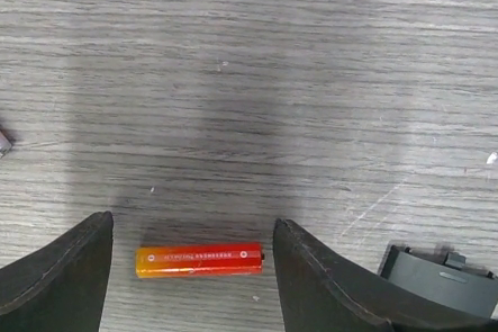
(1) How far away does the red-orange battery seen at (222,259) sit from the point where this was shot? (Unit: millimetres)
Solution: 146mm
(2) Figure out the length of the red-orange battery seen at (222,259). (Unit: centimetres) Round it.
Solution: 4cm
